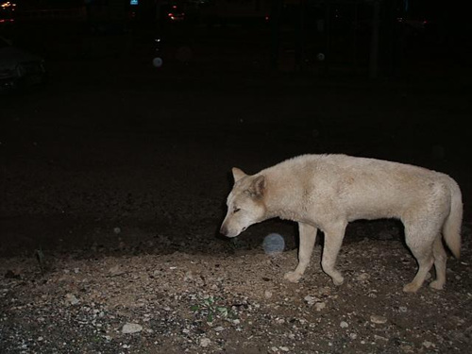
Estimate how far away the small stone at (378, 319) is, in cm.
502.0
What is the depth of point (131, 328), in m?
4.828
